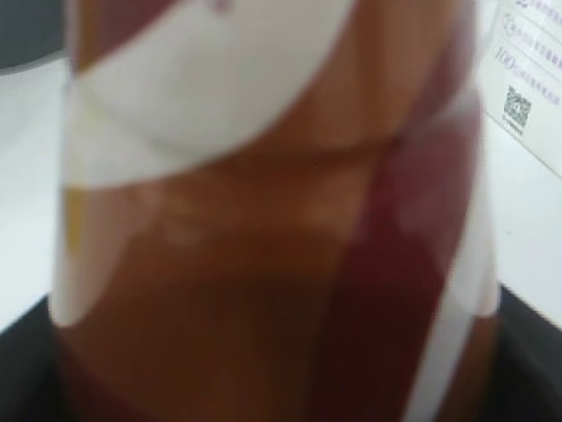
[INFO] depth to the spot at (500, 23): 21 centimeters
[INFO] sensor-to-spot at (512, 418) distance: 8 centimeters
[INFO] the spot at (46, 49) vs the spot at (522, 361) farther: the spot at (46, 49)
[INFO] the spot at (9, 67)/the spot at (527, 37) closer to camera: the spot at (527, 37)
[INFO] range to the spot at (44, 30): 24 centimeters
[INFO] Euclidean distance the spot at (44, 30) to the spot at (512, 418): 22 centimeters
